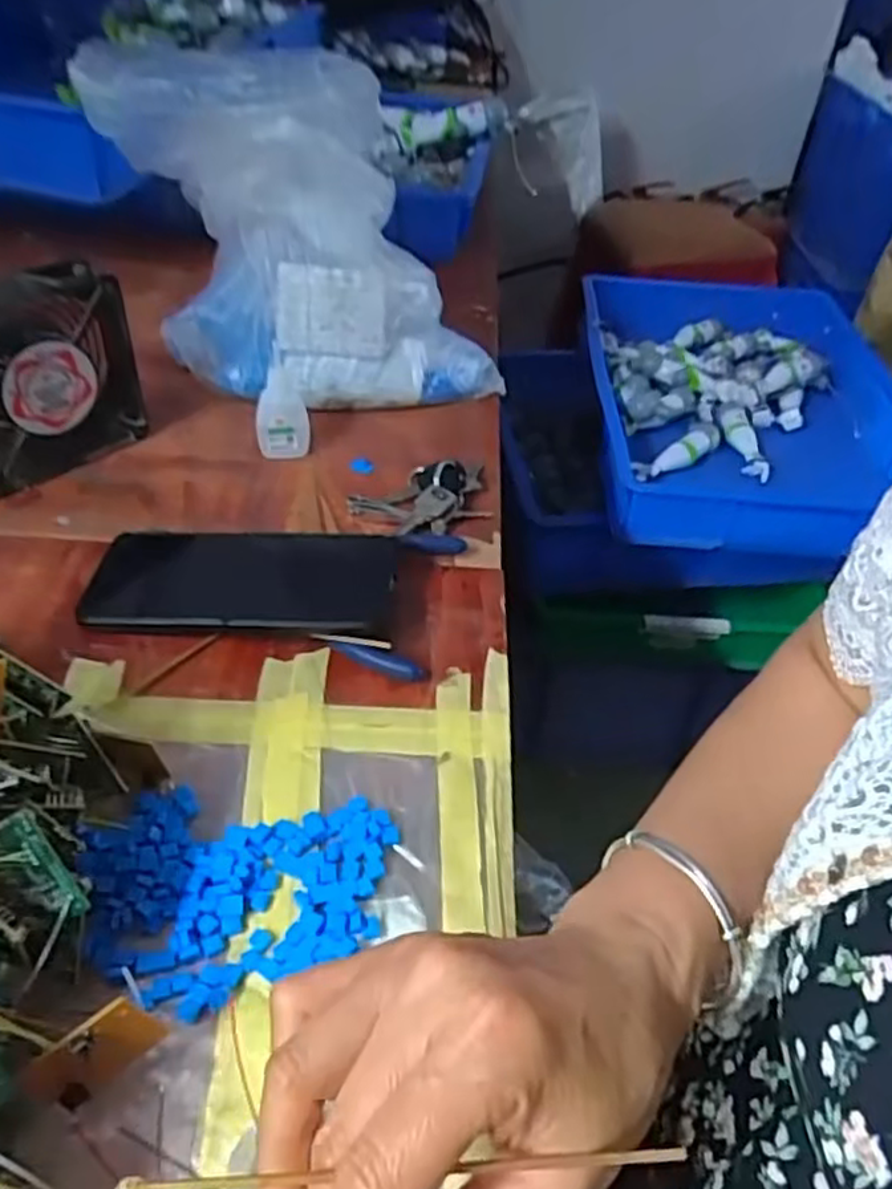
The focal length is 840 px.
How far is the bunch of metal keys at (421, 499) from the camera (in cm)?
55.8
